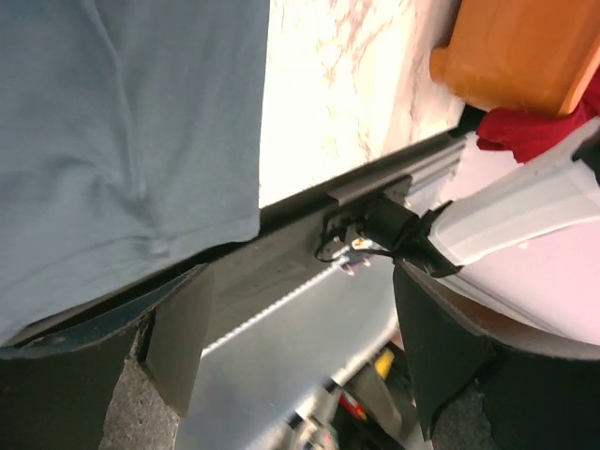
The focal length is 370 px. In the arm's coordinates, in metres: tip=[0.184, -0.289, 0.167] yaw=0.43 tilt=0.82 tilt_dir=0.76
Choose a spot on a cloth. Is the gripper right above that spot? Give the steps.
Cloth: pixel (523, 133)
Spot straight below the gripper: (132, 155)
Error right in the image ≈ 0.346 m
Error up in the image ≈ -0.047 m, after correcting for the viewing angle (in raw pixels, the point is above the landing spot)
Image right, in the arm's axes = (cos(yaw), sin(yaw)) = (cos(0.43), sin(0.43)) = (0.909, 0.417)
Image up, in the arm's axes = (-sin(yaw), cos(yaw)) = (-0.417, 0.909)
Move = error right * image right + error up * image up = 0.346 * (0.909, 0.417) + (-0.047) * (-0.417, 0.909) = (0.334, 0.102) m
Target = tip + move = (0.184, -0.289) + (0.334, 0.102) = (0.518, -0.187) m
Length of the move = sqrt(0.334^2 + 0.102^2) = 0.349 m
Lined up (within 0.02 m)? 0.349 >= 0.02, so no
